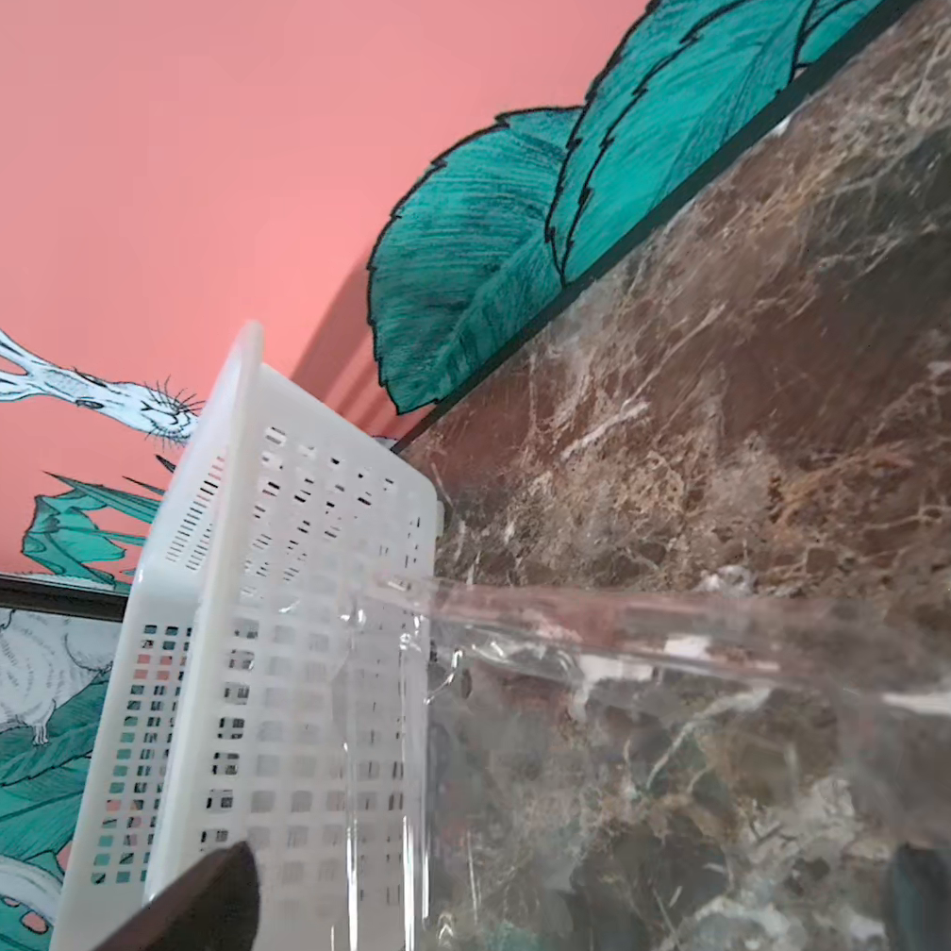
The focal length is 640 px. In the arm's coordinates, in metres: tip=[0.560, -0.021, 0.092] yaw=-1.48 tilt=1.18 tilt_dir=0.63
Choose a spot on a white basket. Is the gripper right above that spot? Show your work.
White basket: at (247, 668)
Going straight down, the gripper lands at: (828, 873)
Offset right in the picture: about -0.153 m
Offset up in the picture: about 0.054 m
Picture right, in the arm's axes = (cos(yaw), sin(yaw)) = (cos(-1.48), sin(-1.48)) = (0.091, -0.996)
Picture up, in the arm's axes = (-sin(yaw), cos(yaw)) = (0.996, 0.091)
Move = offset right * picture right + offset up * picture up = -0.153 * (0.091, -0.996) + 0.054 * (0.996, 0.091) = (0.040, 0.157) m
New position = tip + move = (0.560, -0.021) + (0.040, 0.157) = (0.600, 0.136) m
Distance to move = sqrt(0.040^2 + 0.157^2) = 0.162 m
Lined up (within 0.02 m)? 0.162 >= 0.02, so no
